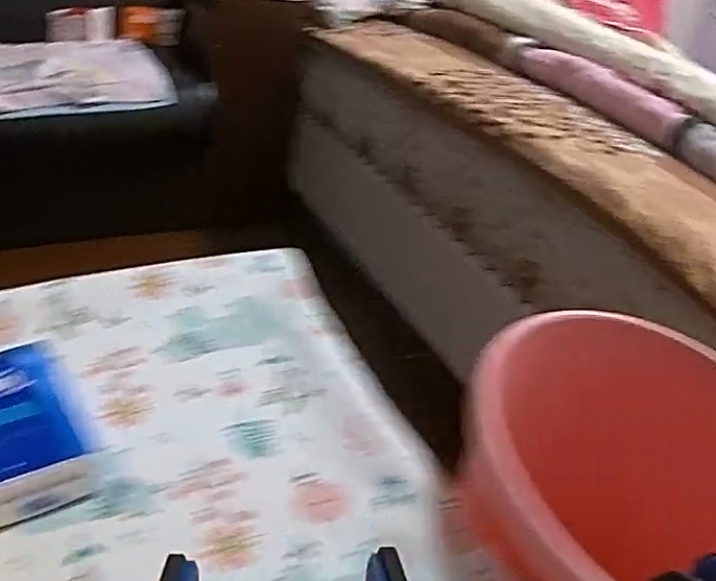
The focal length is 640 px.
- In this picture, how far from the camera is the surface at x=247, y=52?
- Maybe 122.8 cm.
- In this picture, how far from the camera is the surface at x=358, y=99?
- Maybe 115.9 cm.
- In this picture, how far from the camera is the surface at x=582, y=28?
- Maybe 107.5 cm.
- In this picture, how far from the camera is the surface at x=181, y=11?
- Maybe 143.4 cm.
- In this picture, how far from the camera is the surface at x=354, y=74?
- Maybe 115.7 cm.
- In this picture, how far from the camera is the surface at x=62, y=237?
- Maybe 123.8 cm.
